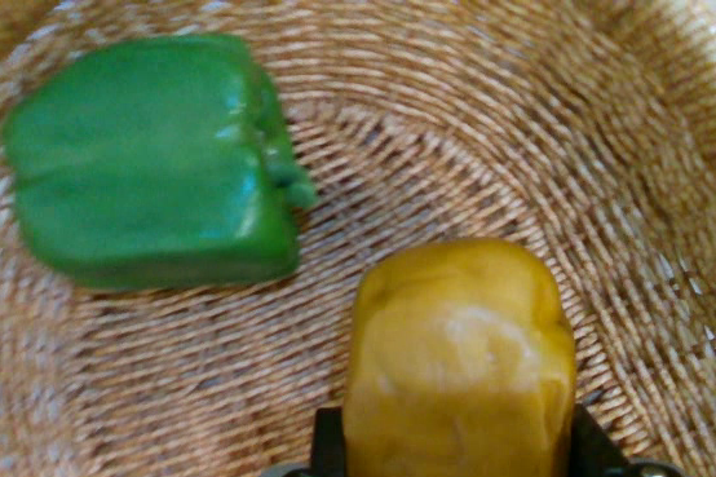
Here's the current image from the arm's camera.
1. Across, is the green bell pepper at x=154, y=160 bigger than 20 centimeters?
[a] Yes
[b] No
[b]
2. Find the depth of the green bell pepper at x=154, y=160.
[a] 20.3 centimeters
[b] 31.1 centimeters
[a]
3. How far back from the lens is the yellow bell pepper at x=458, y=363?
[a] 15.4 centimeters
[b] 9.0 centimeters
[a]
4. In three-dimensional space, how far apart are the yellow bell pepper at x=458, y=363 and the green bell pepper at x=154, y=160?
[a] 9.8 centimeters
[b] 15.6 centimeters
[a]
